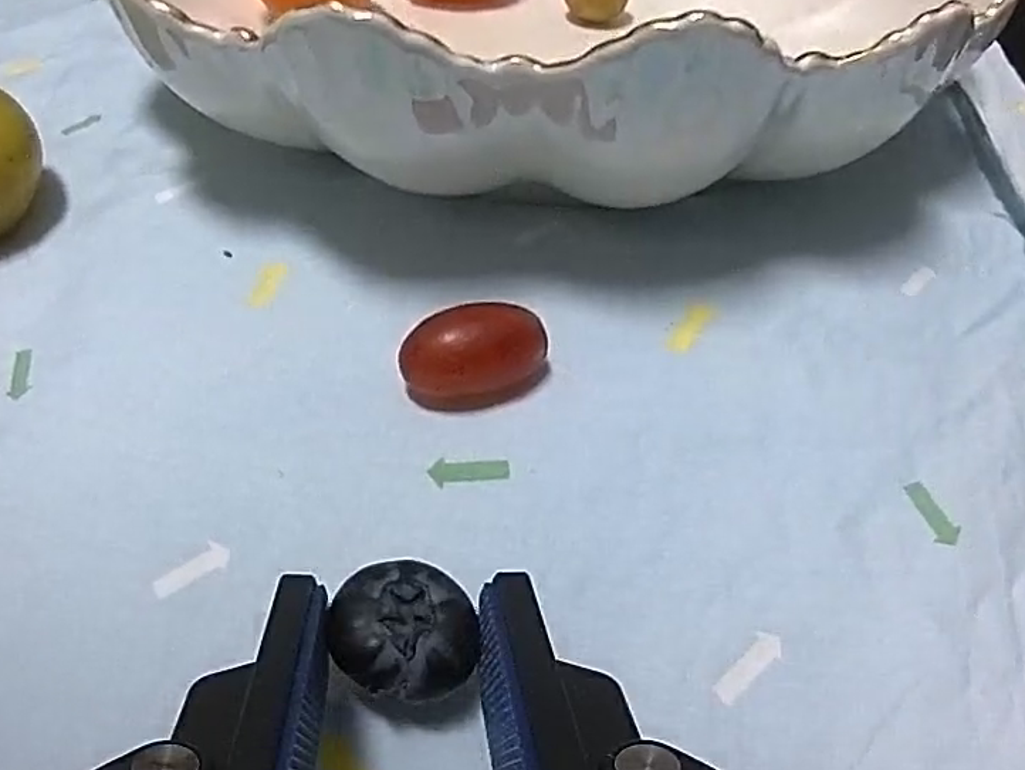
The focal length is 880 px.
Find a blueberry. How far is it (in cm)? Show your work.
Pixel: (401, 625)
Endpoints: (350, 578), (458, 685)
Span in pixels = √((458 − 350)² + (685 − 578)²) = 152 px
True span ≈ 2.1 cm
Depth = focal length × true span / span in pixels = 880 × 2.1 / 152 = 12.2 cm
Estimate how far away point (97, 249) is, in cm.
21.4
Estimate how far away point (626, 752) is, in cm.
7.9
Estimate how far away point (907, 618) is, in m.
0.127
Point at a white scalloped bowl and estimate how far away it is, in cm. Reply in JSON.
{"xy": [802, 10], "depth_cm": 26.6}
